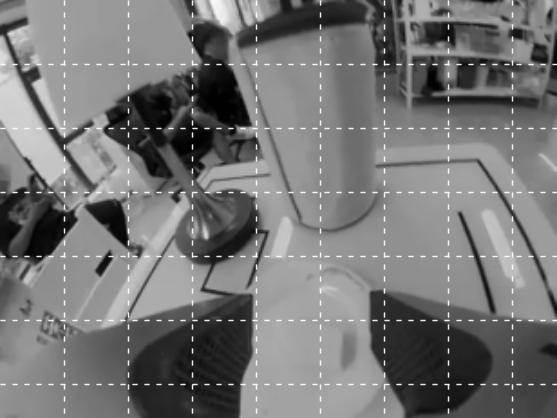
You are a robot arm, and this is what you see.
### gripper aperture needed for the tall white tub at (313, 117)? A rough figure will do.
around 12 centimeters

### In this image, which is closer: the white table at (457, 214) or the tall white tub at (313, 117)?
the tall white tub

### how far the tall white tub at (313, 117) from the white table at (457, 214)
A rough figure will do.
around 22 centimeters

